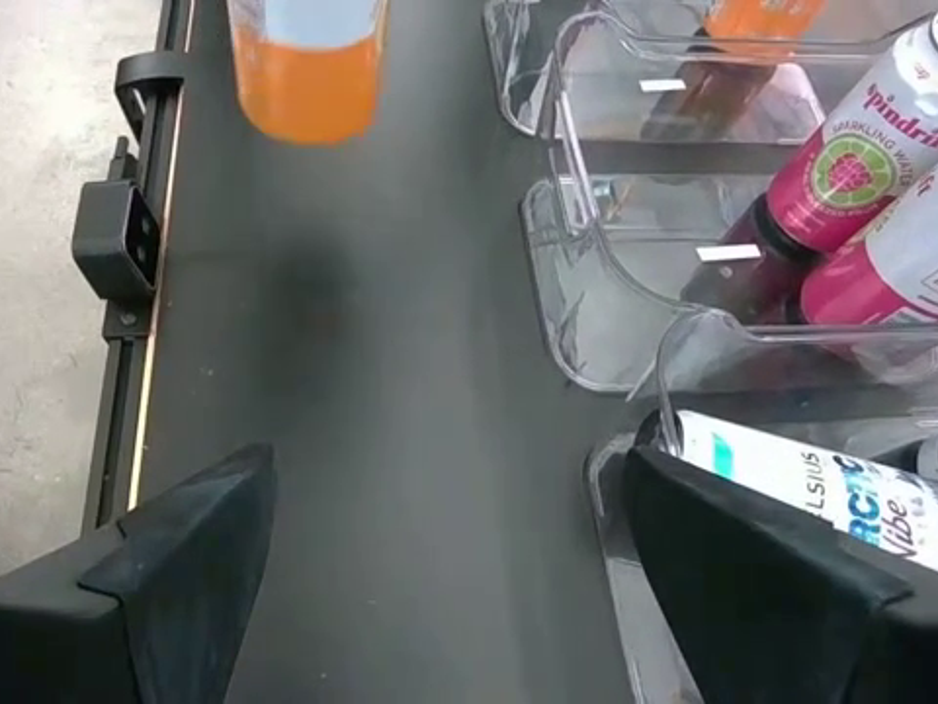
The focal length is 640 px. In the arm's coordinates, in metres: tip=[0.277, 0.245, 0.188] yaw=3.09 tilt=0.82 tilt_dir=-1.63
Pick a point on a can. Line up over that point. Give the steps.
Can: at (931, 96)
Going straight down, the gripper lands at: (415, 591)
Offset right in the image ~ 0.234 m
Offset up in the image ~ 0.200 m
Image right, in the arm's axes = (cos(yaw), sin(yaw)) = (cos(3.09), sin(3.09)) = (-0.999, 0.052)
Image up, in the arm's axes = (-sin(yaw), cos(yaw)) = (-0.052, -0.999)
Move = offset right * image right + offset up * image up = 0.234 * (-0.999, 0.052) + 0.200 * (-0.052, -0.999) = (-0.244, -0.188) m
New position = tip + move = (0.277, 0.245) + (-0.244, -0.188) = (0.033, 0.057) m
Distance to move = sqrt((-0.244)**2 + (-0.188)**2) = 0.308 m
Already lined up (within 0.02 m)? 0.308 >= 0.02, so no
